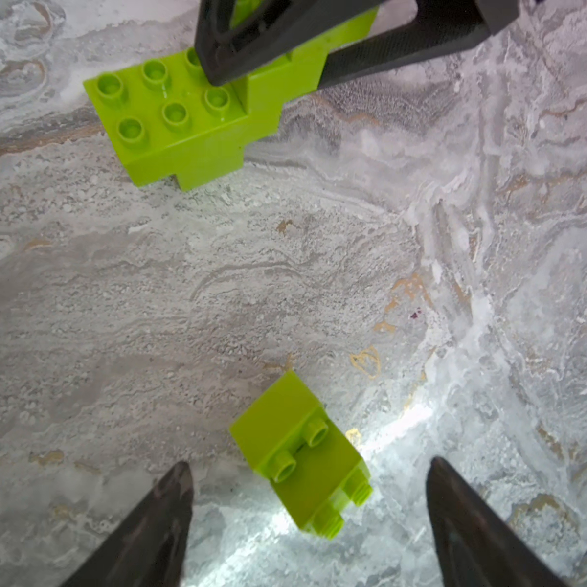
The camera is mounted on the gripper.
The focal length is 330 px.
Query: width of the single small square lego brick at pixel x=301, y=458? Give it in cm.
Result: 3.1 cm
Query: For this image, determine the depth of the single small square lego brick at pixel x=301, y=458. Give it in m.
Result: 0.125 m
